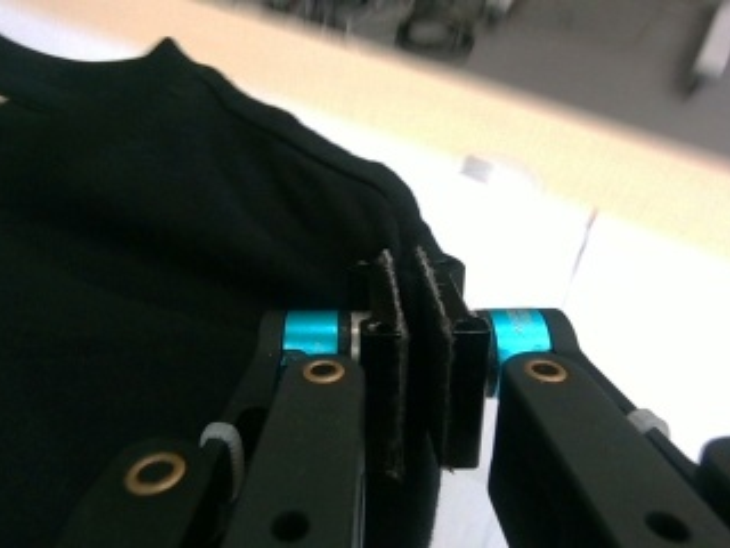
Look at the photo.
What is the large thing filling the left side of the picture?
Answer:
It is a piece of black clothing that looks like a T-shirt.
Distance from camera: which is greater, the point at <530, 524> or the T-shirt at pixel <96, 286>?
Answer:
the T-shirt at pixel <96, 286>
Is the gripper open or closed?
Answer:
Nearly closed, with a narrow gap
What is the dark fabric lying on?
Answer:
The dark fabric is on a white surface with a light wood-coloured edge.
